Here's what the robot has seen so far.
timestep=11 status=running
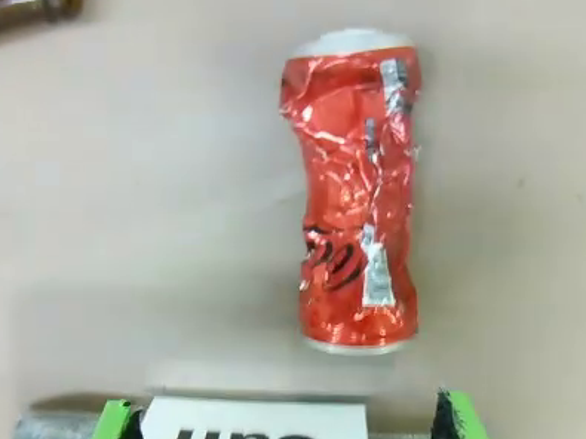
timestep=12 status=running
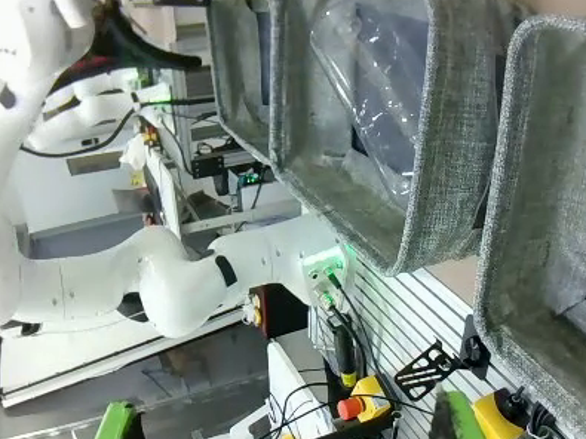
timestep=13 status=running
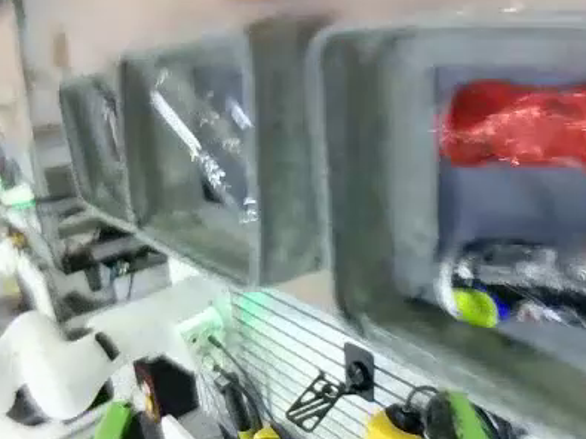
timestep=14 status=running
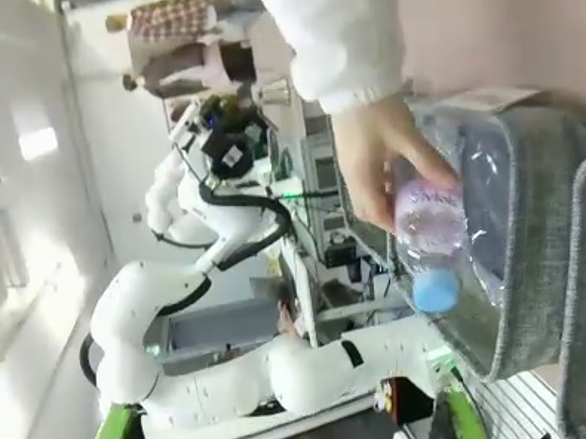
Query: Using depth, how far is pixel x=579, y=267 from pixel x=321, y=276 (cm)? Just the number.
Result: 249.5
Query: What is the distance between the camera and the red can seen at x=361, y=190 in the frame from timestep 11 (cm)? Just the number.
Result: 20.8
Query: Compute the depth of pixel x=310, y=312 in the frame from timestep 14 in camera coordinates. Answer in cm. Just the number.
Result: 259.0
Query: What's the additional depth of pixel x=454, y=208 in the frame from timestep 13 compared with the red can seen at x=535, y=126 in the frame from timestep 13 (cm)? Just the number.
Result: 10.6
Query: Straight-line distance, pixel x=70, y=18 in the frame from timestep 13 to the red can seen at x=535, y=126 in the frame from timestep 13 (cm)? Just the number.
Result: 93.8
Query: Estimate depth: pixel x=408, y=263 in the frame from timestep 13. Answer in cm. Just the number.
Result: 41.8
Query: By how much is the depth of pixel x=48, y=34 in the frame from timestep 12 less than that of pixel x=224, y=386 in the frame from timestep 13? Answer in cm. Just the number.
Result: 50.8
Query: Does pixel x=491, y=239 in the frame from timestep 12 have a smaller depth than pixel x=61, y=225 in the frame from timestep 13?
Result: yes
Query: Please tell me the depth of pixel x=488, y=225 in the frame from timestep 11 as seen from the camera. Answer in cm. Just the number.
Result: 24.9
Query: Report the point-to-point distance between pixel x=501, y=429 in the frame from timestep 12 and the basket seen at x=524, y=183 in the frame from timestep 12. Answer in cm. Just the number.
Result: 41.9
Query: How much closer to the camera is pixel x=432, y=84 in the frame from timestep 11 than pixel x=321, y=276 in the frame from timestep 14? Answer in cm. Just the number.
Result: 255.4
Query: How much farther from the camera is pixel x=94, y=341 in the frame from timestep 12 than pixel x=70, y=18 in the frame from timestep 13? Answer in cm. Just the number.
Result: 255.7
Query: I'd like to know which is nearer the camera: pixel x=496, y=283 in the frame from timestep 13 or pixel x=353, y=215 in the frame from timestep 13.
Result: pixel x=496, y=283 in the frame from timestep 13
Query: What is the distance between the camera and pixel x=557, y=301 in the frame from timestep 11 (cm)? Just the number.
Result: 25.2
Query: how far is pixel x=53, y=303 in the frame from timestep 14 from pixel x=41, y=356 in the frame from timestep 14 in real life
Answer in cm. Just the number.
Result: 54.9
